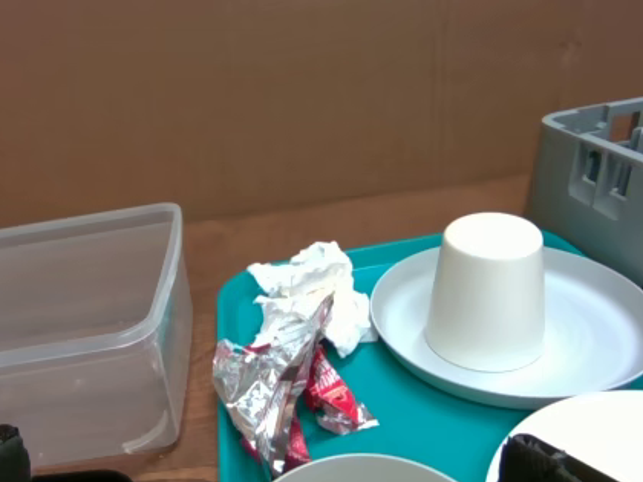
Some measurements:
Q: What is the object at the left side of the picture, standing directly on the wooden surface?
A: It is a clear plastic container.
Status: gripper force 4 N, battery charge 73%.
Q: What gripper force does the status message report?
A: The reported gripper force is 4 N.
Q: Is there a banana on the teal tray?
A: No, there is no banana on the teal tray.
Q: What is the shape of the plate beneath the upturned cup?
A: Round and shallow.
